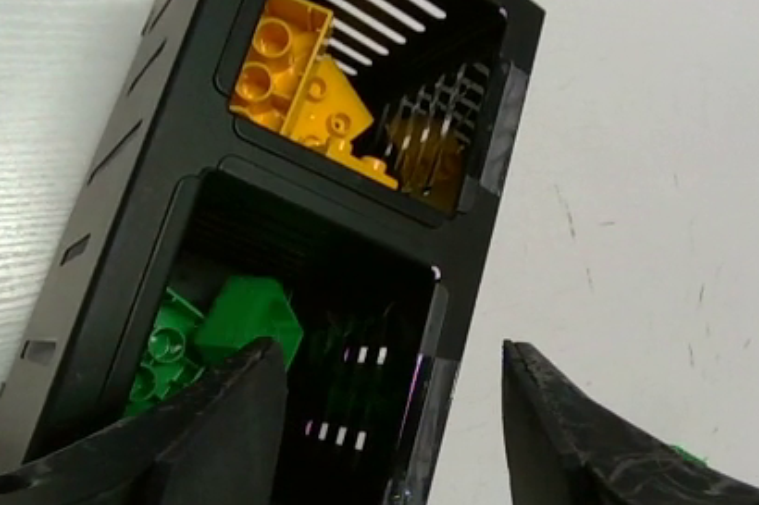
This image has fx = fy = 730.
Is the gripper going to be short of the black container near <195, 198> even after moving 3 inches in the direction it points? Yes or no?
No

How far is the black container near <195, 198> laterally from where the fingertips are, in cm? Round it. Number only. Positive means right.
-5

